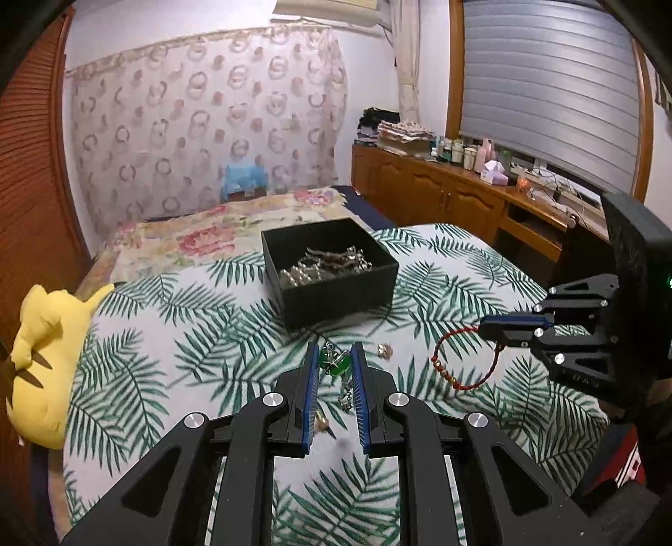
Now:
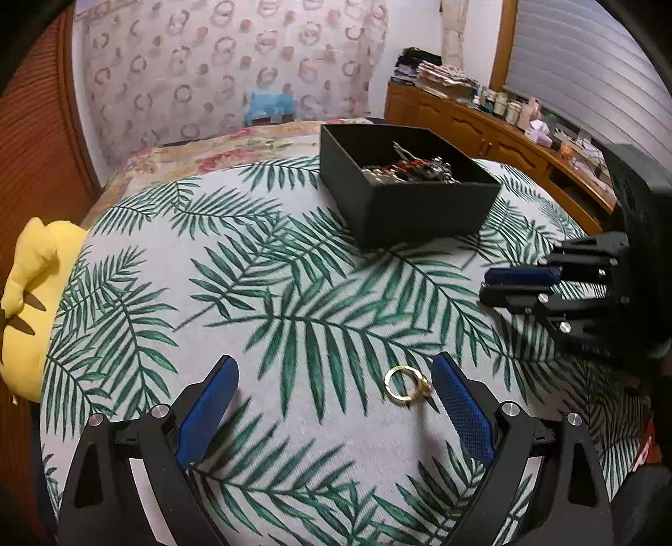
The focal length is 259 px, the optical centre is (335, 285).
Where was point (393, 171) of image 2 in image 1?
[315, 264]
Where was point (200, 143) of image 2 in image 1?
[180, 220]
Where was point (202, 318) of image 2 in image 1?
[184, 380]
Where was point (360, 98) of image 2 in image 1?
[327, 164]
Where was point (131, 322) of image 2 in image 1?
[136, 383]
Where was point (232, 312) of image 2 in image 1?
[203, 377]
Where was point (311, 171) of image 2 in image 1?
[260, 266]
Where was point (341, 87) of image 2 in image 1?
[308, 156]
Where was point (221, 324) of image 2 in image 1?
[195, 384]
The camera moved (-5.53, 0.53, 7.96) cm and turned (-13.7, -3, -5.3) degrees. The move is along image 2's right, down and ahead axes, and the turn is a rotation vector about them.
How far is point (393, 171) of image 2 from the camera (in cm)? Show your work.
Match in image 1: (315, 264)
Lens distortion: too large to triangulate
Estimated depth ≈ 22.6 cm
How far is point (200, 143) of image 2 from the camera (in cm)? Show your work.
Match in image 1: (180, 220)
Lens distortion: too large to triangulate
Estimated depth ≈ 103.0 cm
